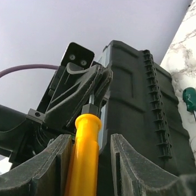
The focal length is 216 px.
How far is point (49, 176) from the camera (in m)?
0.09
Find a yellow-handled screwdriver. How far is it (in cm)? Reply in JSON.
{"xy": [82, 170], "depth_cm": 11.5}
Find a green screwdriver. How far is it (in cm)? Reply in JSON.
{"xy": [191, 101], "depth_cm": 47.2}
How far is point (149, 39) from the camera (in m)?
0.78
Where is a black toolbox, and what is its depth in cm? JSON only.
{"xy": [143, 105], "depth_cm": 42.4}
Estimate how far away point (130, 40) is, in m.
0.76
